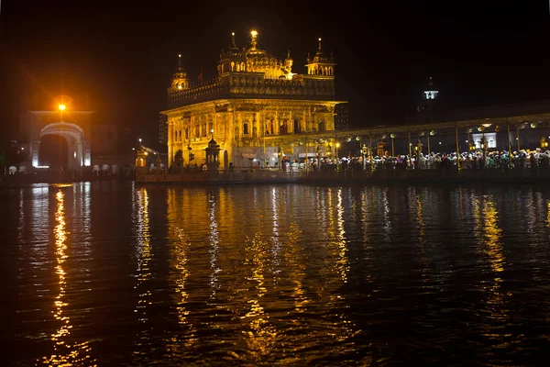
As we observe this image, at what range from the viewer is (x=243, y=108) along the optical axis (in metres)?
71.2

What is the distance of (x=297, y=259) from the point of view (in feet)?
39.6

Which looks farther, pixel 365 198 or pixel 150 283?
pixel 365 198

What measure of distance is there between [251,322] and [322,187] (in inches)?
1446

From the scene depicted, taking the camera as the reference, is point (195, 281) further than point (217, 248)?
No

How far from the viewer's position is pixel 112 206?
27.3 metres

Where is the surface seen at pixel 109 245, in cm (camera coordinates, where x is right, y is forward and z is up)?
(-314, 1456, -117)

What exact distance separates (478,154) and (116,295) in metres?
52.2

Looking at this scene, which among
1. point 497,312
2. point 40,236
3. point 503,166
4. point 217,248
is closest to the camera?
point 497,312

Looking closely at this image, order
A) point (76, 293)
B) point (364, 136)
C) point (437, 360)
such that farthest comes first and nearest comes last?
1. point (364, 136)
2. point (76, 293)
3. point (437, 360)

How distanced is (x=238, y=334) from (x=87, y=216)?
52.8ft

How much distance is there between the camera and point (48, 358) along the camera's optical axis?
6.68 meters

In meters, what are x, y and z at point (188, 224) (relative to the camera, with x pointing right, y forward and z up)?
(-2.14, 18.92, -1.01)

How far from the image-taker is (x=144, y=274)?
35.6 feet

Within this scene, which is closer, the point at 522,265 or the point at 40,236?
the point at 522,265

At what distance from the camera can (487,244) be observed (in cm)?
1334

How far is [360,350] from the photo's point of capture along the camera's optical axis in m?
6.72

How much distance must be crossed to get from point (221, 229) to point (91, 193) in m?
25.2

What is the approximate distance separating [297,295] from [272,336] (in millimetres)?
1842

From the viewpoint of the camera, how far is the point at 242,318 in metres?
7.90

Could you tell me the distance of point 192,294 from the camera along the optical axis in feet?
30.3

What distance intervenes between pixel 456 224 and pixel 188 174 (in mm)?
44734

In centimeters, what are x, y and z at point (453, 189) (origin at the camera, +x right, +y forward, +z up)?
(819, 3525, -27)
